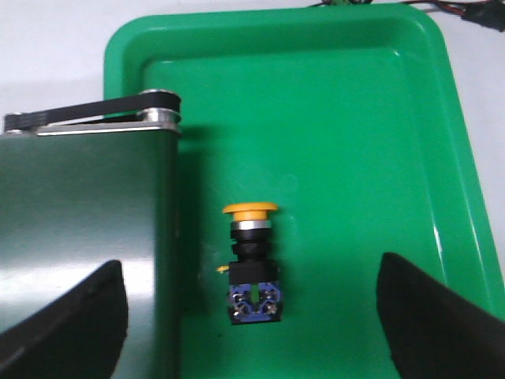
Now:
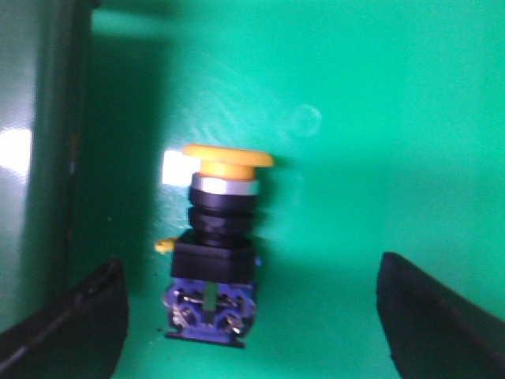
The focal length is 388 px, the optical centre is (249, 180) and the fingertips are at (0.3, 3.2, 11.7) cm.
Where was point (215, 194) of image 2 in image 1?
[247, 230]
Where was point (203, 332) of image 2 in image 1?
[253, 316]
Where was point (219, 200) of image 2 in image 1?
[251, 232]
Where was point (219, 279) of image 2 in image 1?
[259, 279]
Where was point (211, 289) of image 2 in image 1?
[255, 288]
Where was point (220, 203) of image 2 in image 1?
[252, 234]
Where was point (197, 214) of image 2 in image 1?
[239, 244]
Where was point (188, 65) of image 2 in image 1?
[215, 164]
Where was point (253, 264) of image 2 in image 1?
[276, 270]
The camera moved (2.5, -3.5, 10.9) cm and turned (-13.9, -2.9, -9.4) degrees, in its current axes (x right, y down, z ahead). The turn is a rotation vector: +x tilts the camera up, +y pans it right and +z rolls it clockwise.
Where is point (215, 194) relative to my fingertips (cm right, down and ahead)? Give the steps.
Same point in image 1: (247, 230)
Lens distortion: small
Corrected for the turn = (247, 230) rotated by (13.9, 2.9, 9.4) degrees = (266, 136)
Disparity in y = 136 − 194 = -58 px
Pixels from centre = 136 − 180 = -44 px
Depth = (focal length × move down − pixels from centre × move ahead) ÷ disparity = (388 × (-3.5) − (-44) × 10.9) ÷ (-58) = (-1358 − (-479.6)) ÷ (-58) = -878.4 ÷ (-58) = 15.1 cm
Right of the camera = (x − centre x) × depth ÷ focal length = (215 − 249) × 15.1 ÷ 388 = -1.3 cm
Down from the camera = (y − centre y) × depth ÷ focal length = (194 − 180) × 15.1 ÷ 388 = 0.5 cm
Offset = (right, down, depth) − fingertips = (-1.3, 0.5, 15.1) − (0.3, 3.2, 11.7) = (-1.6, -2.7, 3.4) cm
If I closed now, would that point be between the fingertips? no
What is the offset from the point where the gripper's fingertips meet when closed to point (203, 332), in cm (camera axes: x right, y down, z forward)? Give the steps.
Same point in image 1: (253, 316)
Lens distortion: small
Corrected for the turn = (253, 316) rotated by (13.9, 2.9, 9.4) degrees = (258, 218)
Disparity in y = 218 − 332 = -114 px
Pixels from centre = 218 − 180 = 38 px
Depth = (focal length × move down − pixels from centre × move ahead) ÷ disparity = (388 × (-3.5) − 38 × 10.9) ÷ (-114) = (-1358 − 414.2) ÷ (-114) = -1772.2 ÷ (-114) = 15.5 cm
Right of the camera = (x − centre x) × depth ÷ focal length = (203 − 249) × 15.5 ÷ 388 = -1.8 cm
Down from the camera = (y − centre y) × depth ÷ focal length = (332 − 180) × 15.5 ÷ 388 = 6.1 cm
Offset = (right, down, depth) − fingertips = (-1.8, 6.1, 15.5) − (0.3, 3.2, 11.7) = (-2.1, 2.9, 3.8) cm
If I closed now, would that point be between the fingertips? no
